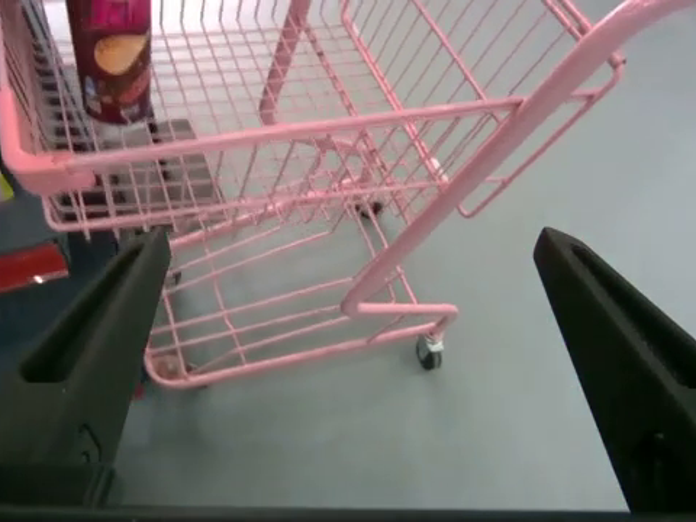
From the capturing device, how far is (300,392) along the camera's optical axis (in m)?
0.98

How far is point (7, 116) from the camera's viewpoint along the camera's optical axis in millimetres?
311

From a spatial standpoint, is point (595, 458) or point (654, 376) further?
point (595, 458)

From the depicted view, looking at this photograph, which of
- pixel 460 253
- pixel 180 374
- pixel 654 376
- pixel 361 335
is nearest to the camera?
pixel 654 376

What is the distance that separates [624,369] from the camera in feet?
0.30

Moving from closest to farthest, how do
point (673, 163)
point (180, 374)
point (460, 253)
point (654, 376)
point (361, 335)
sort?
point (654, 376), point (180, 374), point (361, 335), point (460, 253), point (673, 163)

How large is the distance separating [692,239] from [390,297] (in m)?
0.93

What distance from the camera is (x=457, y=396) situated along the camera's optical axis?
104.3 centimetres

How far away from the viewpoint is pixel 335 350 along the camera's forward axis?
91.5 centimetres

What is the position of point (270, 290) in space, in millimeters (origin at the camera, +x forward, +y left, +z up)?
(1046, 173, -67)

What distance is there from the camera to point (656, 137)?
5.084 ft

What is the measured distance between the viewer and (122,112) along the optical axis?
45.9cm

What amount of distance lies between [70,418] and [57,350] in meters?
0.02

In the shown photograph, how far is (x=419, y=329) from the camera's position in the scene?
976mm

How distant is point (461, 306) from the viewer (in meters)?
1.14

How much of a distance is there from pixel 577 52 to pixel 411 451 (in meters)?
0.82

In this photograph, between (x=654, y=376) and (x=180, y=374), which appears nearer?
(x=654, y=376)

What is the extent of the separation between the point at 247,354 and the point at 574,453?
0.72m

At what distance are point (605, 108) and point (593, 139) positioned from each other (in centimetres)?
15.9

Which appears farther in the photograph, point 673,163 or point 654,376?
point 673,163

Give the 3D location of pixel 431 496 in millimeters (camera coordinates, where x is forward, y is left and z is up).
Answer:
(945, -160, -461)

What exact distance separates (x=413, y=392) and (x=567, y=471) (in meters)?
0.35

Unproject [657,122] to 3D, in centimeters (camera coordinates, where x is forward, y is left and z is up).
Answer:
(158.1, -96.9, 43.6)
